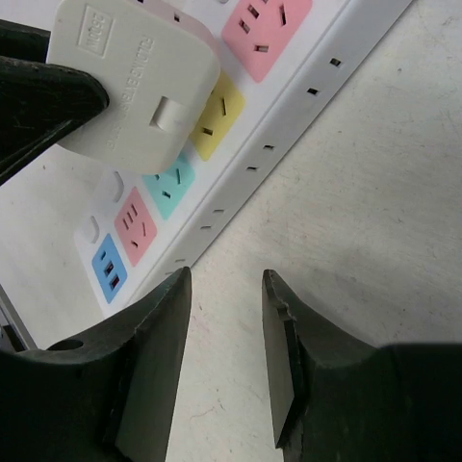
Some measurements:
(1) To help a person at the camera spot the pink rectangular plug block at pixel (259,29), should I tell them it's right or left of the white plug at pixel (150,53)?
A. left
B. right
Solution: B
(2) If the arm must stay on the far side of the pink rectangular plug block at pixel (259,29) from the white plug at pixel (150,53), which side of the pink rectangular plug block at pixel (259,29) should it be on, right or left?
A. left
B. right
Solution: B
